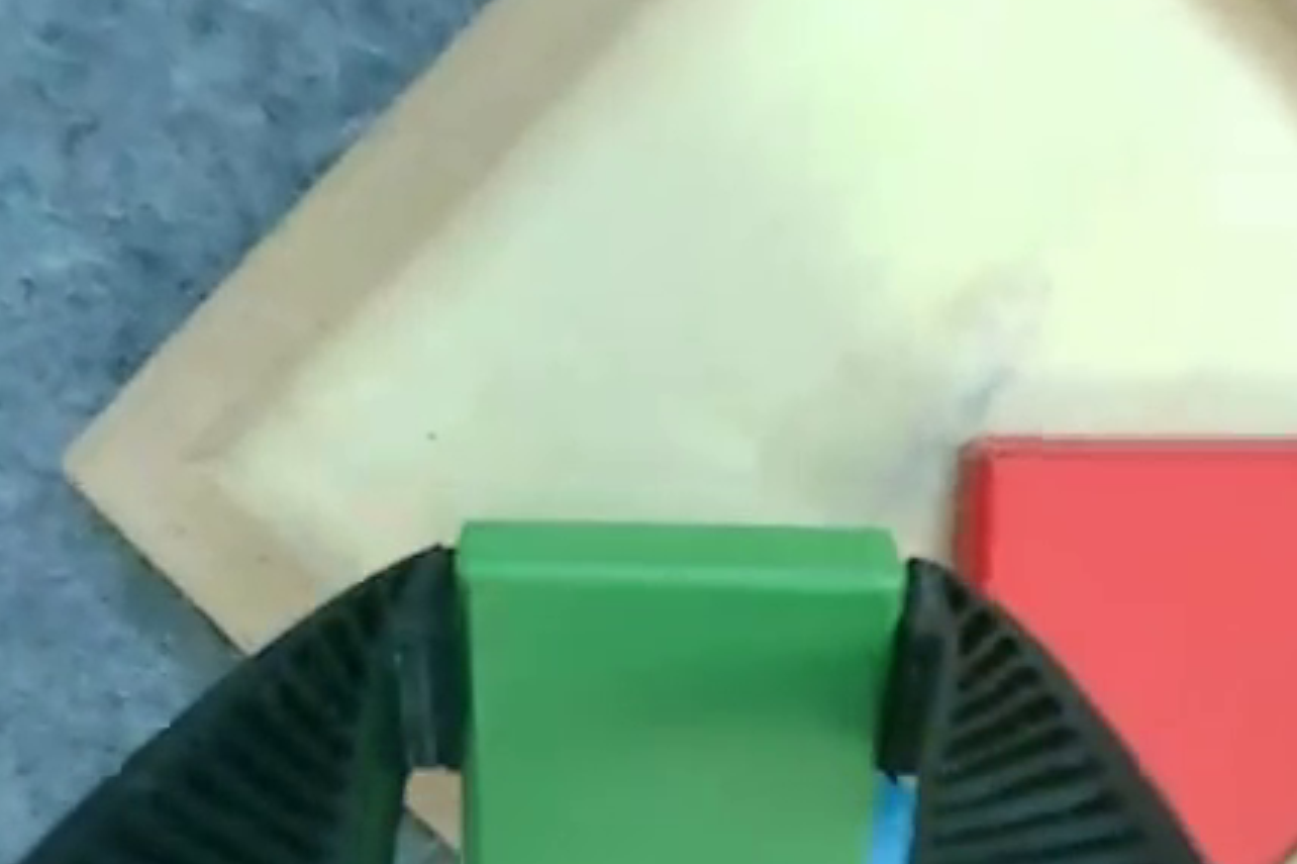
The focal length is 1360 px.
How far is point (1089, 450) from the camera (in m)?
0.13
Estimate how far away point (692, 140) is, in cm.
12.9
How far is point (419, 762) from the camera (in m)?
0.11
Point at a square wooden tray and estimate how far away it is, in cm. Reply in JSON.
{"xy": [977, 80], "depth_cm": 12.8}
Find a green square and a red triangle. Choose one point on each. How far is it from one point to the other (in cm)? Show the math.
Green square: at (674, 680), depth ≈ 11.3 cm
Red triangle: at (1274, 610), depth ≈ 12.8 cm
Offset in the image plane ≈ 5.7 cm
Depth offset = 12.8 - 11.3 = 1.5 cm
Distance = √(offset in the image plane² + depth offset²) = √(5.7² + 1.5²) = 5.9 cm
